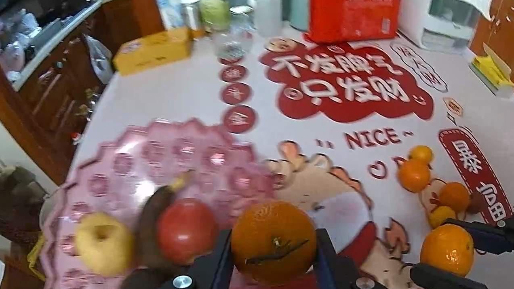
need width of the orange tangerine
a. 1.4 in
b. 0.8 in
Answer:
a.
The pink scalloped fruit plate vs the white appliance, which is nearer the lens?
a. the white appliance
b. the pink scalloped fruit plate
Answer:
b.
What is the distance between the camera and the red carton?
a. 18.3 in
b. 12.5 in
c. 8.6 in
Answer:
a.
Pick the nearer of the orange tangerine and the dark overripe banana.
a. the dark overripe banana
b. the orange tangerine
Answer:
b.
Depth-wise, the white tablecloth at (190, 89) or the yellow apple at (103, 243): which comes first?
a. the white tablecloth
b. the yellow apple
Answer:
b.
